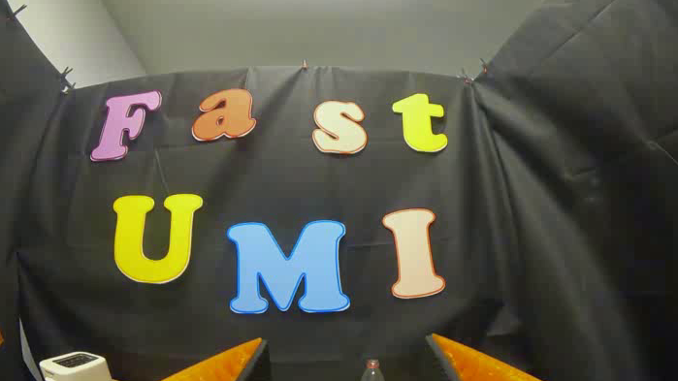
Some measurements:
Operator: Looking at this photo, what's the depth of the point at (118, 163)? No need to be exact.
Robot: 90 cm.
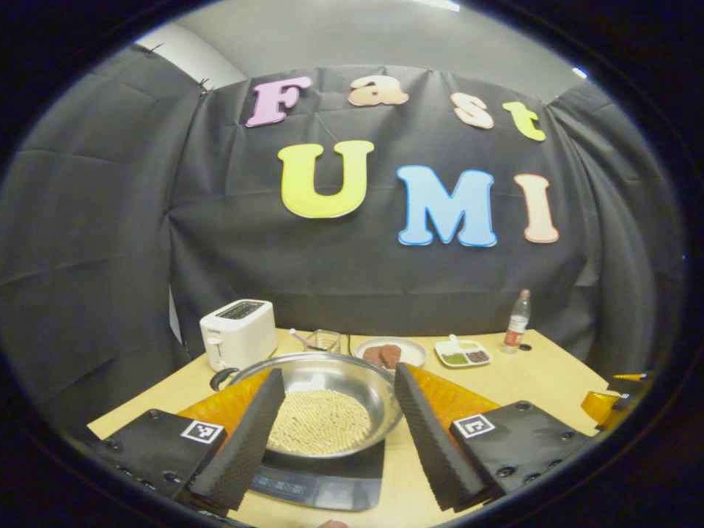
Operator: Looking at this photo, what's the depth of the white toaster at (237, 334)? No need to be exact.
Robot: 48 cm.
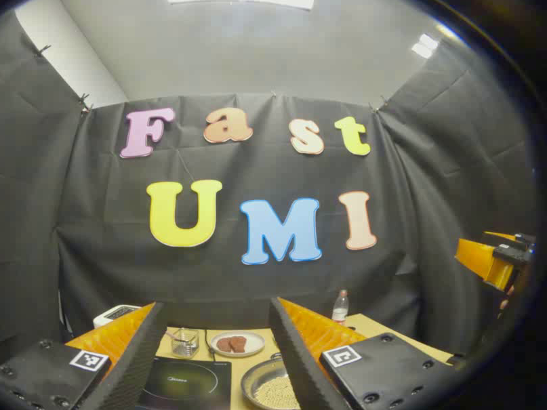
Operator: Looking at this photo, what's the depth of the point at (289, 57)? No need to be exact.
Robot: 204 cm.
